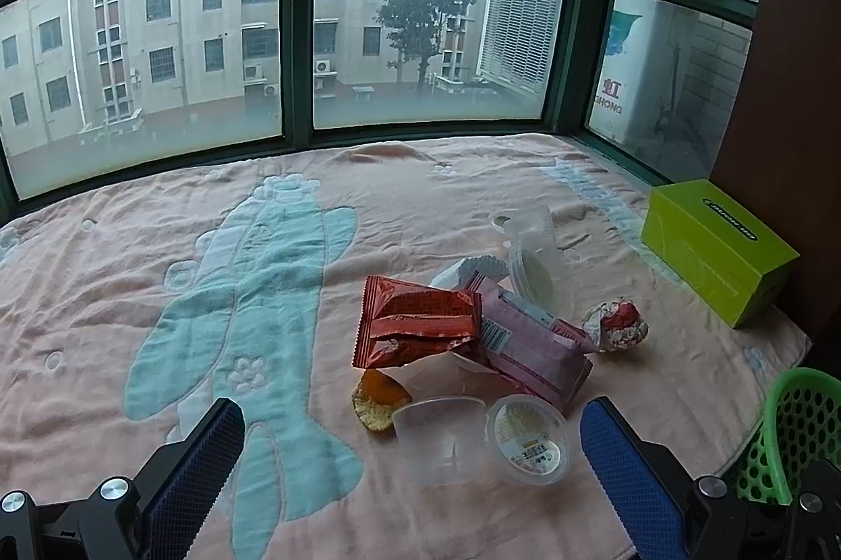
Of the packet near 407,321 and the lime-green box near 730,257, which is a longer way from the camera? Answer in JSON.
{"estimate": "lime-green box"}
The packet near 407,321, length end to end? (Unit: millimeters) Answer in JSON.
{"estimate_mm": 88}
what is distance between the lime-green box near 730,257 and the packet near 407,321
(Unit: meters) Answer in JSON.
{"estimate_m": 0.401}
